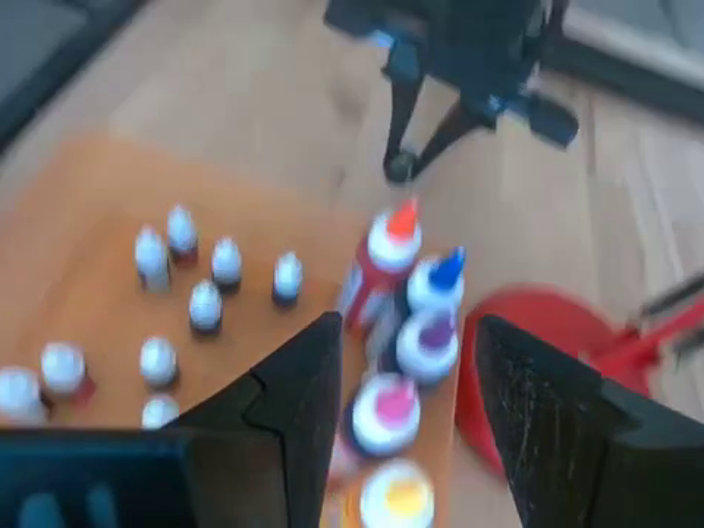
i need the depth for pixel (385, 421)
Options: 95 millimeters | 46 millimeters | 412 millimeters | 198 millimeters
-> 198 millimeters
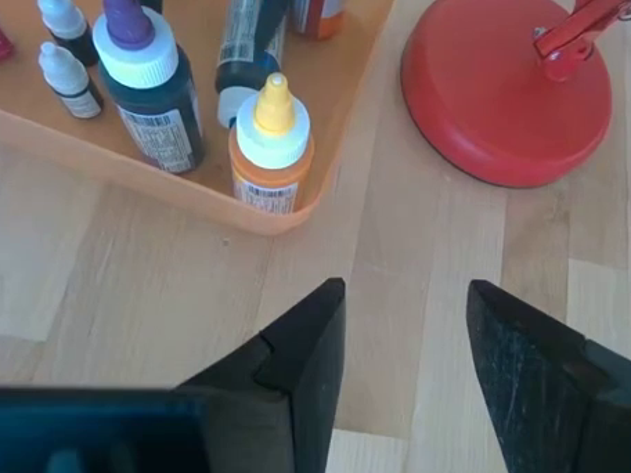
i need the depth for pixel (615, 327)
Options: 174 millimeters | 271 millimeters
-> 271 millimeters
